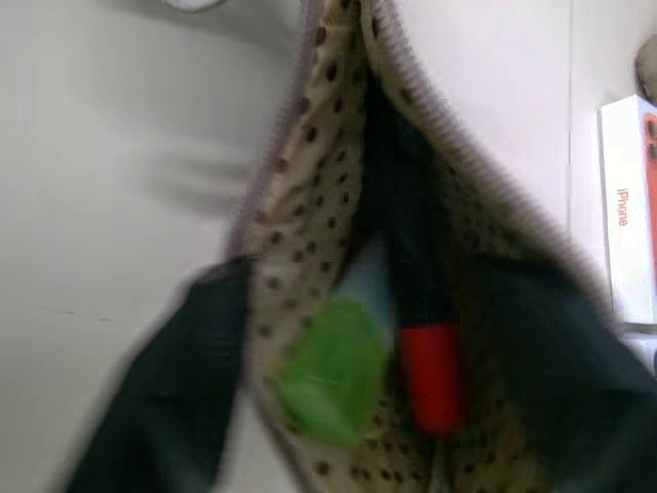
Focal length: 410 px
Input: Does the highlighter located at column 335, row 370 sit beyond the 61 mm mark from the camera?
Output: Yes.
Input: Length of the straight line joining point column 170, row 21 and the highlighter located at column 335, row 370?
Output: 13.5 cm.
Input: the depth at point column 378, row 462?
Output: 13.8 cm.
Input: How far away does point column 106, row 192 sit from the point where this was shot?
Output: 12.7 cm.
